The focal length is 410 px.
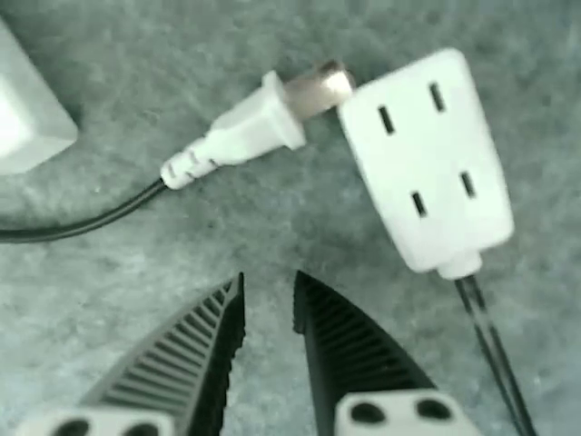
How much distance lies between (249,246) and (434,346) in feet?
0.24

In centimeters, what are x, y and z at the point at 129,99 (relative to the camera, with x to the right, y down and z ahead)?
(-3.9, -2.9, 10.4)

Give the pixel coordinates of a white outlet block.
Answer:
(427, 163)

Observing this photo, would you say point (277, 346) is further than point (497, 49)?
Yes

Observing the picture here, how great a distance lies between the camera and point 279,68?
100mm

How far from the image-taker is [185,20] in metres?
0.10

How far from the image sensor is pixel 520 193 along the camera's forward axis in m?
0.11

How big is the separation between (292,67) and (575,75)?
69 millimetres

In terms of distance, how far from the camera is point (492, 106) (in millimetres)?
104

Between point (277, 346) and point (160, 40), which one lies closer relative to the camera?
point (160, 40)

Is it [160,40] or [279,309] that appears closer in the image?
[160,40]

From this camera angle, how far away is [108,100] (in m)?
0.10

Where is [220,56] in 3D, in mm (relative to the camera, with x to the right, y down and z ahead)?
(-15, -38, 99)

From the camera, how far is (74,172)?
112mm

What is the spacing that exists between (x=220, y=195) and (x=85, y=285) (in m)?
0.05

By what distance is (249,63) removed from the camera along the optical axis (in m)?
0.10

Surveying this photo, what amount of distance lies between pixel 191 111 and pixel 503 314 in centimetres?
11.4

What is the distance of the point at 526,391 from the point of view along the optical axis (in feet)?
0.48
